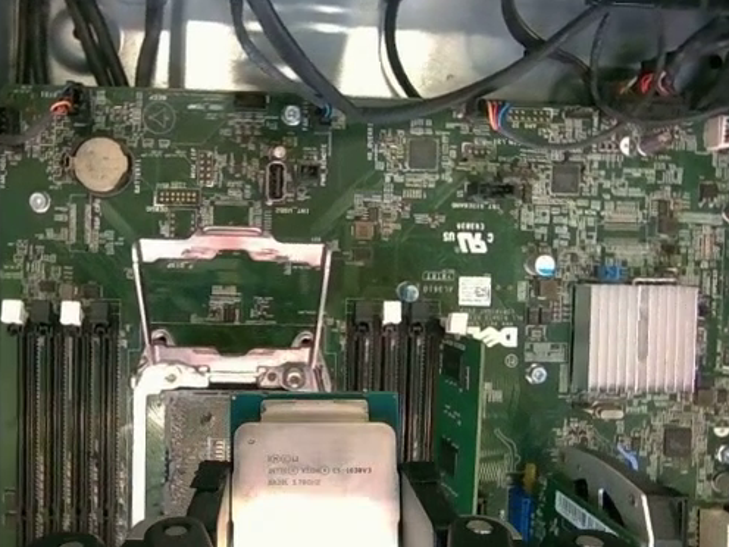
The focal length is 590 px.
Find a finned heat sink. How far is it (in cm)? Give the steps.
Pixel: (635, 337)
Edge pixels: (573, 339), (697, 339)
Size in pixels = 697 - 573 = 124 px
Physical size: about 4.8 cm
Depth = focal length * physical size / size in pixels = 590 * 4.8 / 124 = 22.8 cm
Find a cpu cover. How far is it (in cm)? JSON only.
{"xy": [234, 246], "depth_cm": 22.1}
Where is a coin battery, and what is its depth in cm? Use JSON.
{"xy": [102, 165], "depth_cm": 21.5}
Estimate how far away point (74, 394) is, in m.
0.220
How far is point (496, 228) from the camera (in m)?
0.230
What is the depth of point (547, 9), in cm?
24.3
